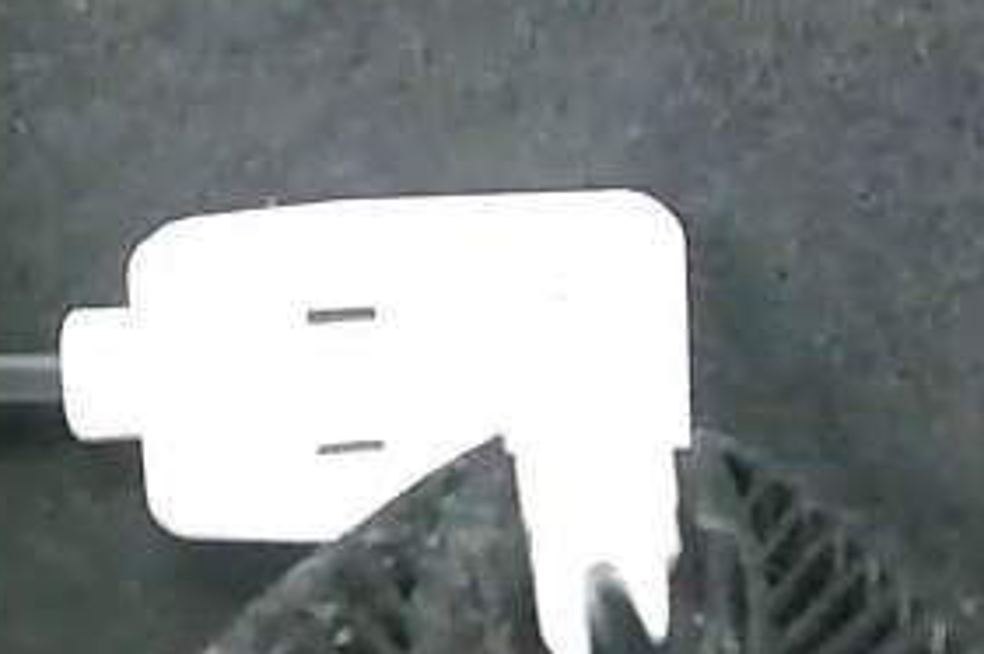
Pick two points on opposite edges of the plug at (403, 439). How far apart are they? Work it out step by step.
Real span ≈ 4.8 cm
Opposite edges: (143, 448), (692, 430)
Span in the image = √((692 - 143)² + (448 - 430)²) = 549 px
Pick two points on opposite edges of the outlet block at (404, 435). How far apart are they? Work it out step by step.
Real span ≈ 4.8 cm
Opposite edges: (143, 444), (693, 427)
Span in the image = √((693 - 143)² + (444 - 427)²) = 550 px
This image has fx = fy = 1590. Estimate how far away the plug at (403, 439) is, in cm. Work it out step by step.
Depth = focal length × real span / span in the image = 1590 × 4.8 / 549 = 13.9 cm
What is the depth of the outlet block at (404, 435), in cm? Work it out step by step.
Depth = focal length × real span / span in the image = 1590 × 4.8 / 550 = 13.9 cm
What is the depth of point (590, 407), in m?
0.14
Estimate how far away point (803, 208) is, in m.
0.16
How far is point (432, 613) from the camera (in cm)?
11.0
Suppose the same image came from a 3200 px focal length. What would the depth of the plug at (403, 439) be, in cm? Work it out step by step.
Depth = focal length × real span / span in the image = 3200 × 4.8 / 549 = 28.0 cm
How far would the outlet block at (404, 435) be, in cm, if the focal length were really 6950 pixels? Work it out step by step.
Depth = focal length × real span / span in the image = 6950 × 4.8 / 550 = 60.7 cm
